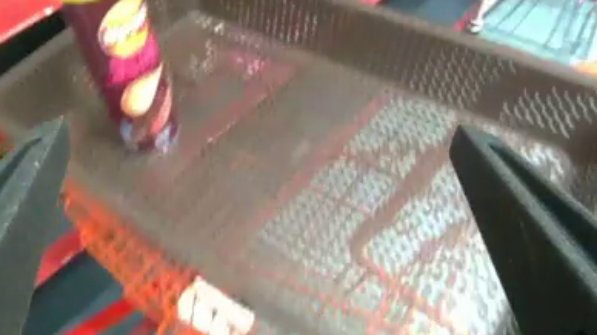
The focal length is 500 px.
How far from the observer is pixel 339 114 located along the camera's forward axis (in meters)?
0.54

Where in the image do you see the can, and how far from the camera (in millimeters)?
[116, 37], 371 millimeters

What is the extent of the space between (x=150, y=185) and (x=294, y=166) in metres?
0.14

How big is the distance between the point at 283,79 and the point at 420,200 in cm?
19.9

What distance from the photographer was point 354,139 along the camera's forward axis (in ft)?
1.70

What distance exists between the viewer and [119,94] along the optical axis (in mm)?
421

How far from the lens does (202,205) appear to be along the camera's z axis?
463mm

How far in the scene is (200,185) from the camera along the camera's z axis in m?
0.48

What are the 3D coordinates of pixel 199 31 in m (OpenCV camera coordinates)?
(-0.122, -0.166, 0.599)

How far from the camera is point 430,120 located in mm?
534

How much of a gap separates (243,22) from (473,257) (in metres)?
0.36

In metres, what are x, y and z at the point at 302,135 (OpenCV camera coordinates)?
(0.002, -0.032, 0.516)

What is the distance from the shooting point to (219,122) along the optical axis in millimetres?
523

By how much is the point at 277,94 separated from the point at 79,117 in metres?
0.21

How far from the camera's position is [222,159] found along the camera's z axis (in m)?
0.49

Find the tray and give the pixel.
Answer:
[433, 76]
